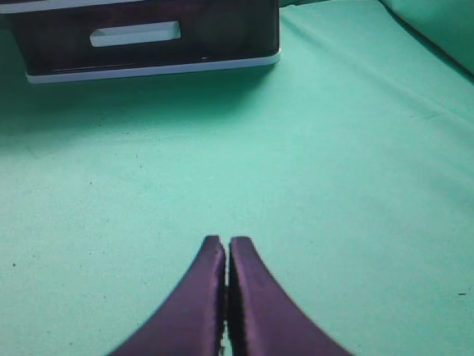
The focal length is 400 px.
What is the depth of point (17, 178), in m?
0.37
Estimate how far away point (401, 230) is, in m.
0.28
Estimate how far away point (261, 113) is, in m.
0.41
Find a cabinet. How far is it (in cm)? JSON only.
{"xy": [151, 65], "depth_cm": 49.8}
